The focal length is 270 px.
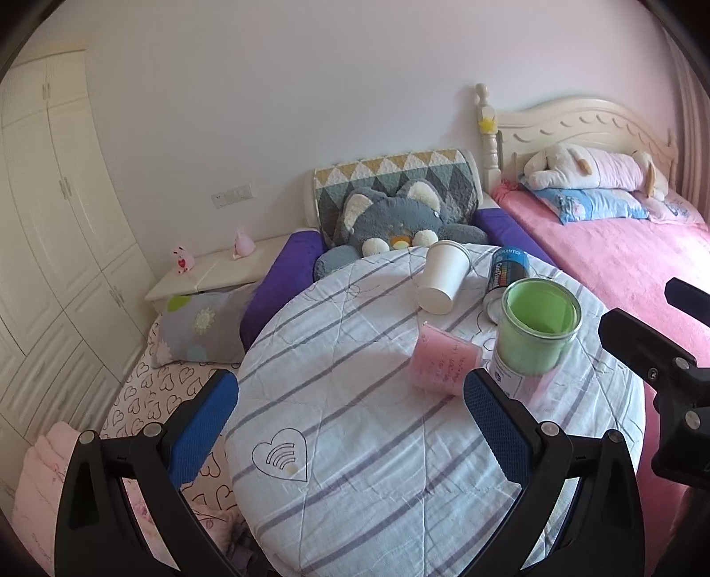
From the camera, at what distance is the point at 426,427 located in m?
0.239

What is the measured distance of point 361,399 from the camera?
28.4 centimetres

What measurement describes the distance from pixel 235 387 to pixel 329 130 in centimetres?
124.5

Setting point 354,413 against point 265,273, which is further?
point 265,273

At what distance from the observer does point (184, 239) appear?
1.489 meters

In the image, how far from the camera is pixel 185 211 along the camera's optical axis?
54.33 inches

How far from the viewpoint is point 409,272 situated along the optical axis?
18.22 inches

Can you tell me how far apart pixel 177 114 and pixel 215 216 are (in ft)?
2.197

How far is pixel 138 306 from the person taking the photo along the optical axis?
152.1 centimetres

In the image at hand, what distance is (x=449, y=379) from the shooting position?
23.9 cm

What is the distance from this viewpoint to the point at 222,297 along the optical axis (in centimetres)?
108.3

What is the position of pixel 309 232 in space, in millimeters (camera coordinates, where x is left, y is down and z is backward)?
(159, -244, -1095)

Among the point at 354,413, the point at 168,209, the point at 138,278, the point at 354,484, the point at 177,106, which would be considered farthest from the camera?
the point at 138,278

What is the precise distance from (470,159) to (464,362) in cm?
105.1

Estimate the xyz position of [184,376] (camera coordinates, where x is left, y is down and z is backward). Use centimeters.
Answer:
(69.1, 35.6, -96.4)

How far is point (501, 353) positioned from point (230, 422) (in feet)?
1.000

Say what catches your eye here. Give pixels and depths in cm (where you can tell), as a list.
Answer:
- cream wardrobe (49, 222)
- pink paper cup (444, 365): 24.1 cm
- white paper cup (444, 278): 34.9 cm
- round table (355, 466): 22.0 cm

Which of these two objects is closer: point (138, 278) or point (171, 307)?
point (171, 307)
